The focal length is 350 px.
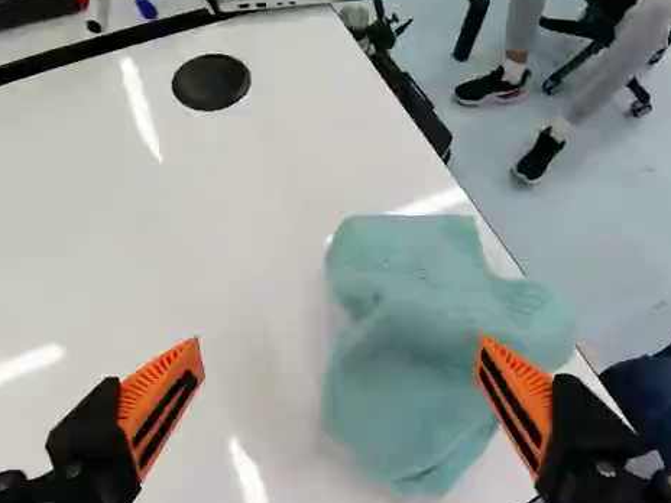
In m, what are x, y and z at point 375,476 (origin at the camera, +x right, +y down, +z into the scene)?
(0.027, 0.156, 0.231)

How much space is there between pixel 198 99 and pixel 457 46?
1.56 m

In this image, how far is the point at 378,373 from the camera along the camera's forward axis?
0.754 feet

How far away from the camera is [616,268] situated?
1.20m

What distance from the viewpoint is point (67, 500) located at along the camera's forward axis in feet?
0.30

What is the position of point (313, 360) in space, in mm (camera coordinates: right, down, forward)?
(-19, 91, 285)

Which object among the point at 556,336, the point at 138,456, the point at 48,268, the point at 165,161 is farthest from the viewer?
the point at 165,161

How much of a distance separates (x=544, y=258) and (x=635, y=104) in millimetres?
907

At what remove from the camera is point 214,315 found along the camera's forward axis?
296 mm

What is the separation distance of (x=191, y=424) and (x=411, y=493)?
0.572 ft

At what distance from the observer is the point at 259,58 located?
16.93 inches

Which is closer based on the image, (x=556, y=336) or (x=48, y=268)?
(x=556, y=336)

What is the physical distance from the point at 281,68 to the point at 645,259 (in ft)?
4.71

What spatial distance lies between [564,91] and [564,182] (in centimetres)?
50.2

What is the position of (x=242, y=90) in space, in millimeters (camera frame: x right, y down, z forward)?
(-107, -184, 406)

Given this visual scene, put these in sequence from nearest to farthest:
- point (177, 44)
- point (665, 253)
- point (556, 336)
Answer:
point (556, 336) → point (177, 44) → point (665, 253)

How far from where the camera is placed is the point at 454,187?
365mm

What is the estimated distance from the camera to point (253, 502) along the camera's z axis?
0.24 m

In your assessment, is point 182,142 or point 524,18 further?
point 524,18

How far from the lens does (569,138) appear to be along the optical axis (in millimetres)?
1445

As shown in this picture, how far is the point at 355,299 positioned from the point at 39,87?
1.442 feet

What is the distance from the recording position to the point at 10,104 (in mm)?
384

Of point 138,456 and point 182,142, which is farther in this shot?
point 182,142
